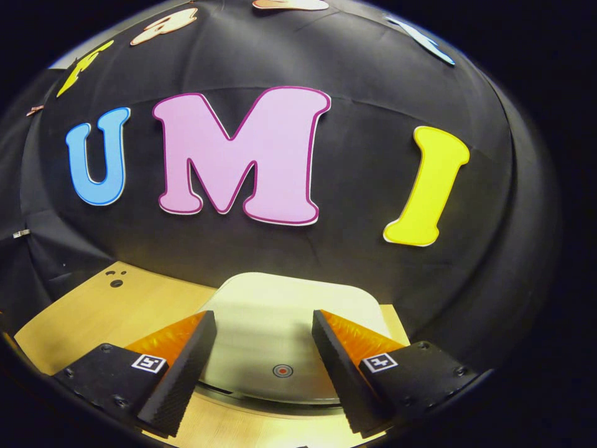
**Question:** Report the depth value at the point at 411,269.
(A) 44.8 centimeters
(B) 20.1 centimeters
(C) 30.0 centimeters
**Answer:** A

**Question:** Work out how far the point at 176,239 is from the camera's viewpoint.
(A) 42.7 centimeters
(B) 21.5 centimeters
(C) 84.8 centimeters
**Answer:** A

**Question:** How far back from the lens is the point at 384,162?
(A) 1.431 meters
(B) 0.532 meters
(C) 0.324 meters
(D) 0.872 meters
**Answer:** C

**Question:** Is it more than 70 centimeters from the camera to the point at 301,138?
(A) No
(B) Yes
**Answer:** A

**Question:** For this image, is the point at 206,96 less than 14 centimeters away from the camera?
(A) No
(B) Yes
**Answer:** A

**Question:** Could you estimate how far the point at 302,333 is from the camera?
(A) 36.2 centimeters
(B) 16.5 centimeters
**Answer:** B

